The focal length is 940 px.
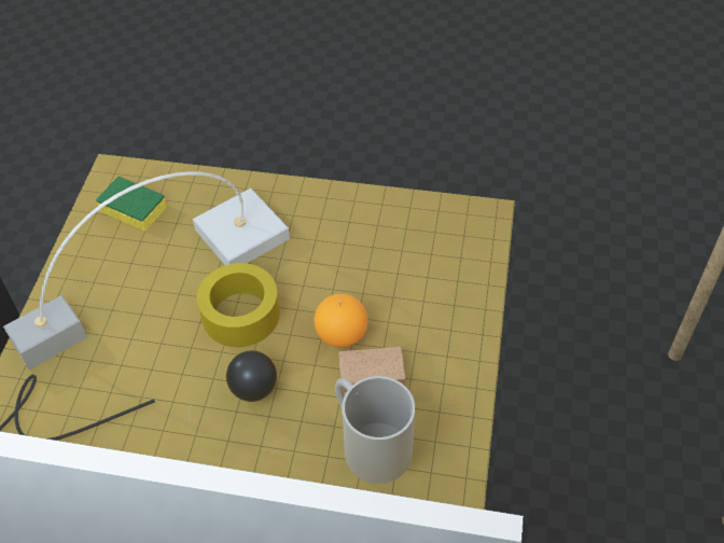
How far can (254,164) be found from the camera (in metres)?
2.438

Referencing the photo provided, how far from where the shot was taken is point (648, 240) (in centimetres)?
225.8

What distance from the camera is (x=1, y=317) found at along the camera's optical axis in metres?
1.926

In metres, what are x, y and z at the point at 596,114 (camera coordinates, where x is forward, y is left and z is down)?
(2.533, -0.624, -0.418)

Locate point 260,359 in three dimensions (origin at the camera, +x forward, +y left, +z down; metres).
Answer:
(1.208, 0.131, 0.113)

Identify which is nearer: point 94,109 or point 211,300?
point 211,300

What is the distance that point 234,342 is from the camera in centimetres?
128.6

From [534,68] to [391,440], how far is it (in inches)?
70.97

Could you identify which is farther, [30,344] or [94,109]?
[94,109]

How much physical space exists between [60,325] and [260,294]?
0.907 ft

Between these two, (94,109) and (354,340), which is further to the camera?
(94,109)

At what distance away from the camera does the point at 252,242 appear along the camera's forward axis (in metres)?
1.375

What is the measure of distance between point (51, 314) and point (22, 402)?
0.125 m

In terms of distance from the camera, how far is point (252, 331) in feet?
4.183

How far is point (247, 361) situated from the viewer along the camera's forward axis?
1.202 m

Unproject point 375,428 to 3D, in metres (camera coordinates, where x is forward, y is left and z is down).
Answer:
(1.211, -0.017, 0.201)

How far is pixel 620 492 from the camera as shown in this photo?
186.0 centimetres

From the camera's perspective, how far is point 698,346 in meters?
2.070

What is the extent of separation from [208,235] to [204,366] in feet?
0.701

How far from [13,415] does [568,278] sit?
1354 millimetres

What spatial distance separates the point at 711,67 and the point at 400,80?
0.863 metres
